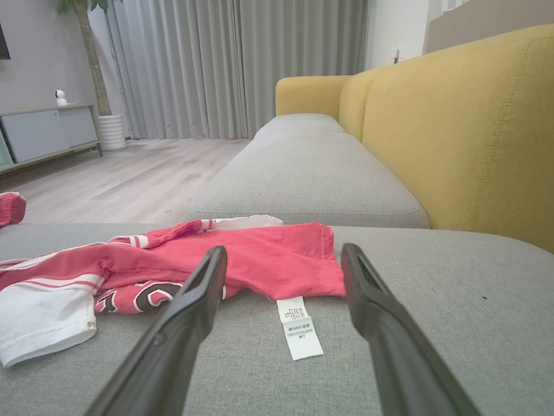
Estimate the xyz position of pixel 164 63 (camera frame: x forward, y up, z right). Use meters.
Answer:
(3.608, 1.770, -1.384)

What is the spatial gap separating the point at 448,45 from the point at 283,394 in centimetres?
161.0

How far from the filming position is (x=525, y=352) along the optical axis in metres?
0.212

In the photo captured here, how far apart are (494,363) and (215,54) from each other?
3.925m

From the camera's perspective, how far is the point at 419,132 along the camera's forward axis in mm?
765

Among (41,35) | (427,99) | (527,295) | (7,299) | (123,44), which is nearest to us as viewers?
(7,299)

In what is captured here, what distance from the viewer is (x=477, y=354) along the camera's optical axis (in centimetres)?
21.0

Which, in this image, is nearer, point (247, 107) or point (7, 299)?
point (7, 299)

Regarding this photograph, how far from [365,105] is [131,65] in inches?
132.02

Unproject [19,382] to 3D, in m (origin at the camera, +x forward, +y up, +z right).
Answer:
(0.193, -0.129, -0.191)

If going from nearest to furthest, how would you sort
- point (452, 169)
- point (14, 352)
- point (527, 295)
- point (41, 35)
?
1. point (14, 352)
2. point (527, 295)
3. point (452, 169)
4. point (41, 35)

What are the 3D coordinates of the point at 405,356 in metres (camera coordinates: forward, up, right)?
(0.061, -0.033, 0.029)

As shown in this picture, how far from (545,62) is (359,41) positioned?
335.7 cm

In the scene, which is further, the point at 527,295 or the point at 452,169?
the point at 452,169

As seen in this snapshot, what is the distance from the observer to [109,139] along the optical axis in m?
3.111

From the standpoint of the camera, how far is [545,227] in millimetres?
509

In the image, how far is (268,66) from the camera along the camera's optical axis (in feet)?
11.459

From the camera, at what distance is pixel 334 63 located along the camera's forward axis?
341.5 cm

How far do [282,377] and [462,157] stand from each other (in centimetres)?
56.0

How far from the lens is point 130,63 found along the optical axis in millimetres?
3643

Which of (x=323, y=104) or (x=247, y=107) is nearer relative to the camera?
(x=323, y=104)

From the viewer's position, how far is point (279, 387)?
0.615ft

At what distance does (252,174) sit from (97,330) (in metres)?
0.564
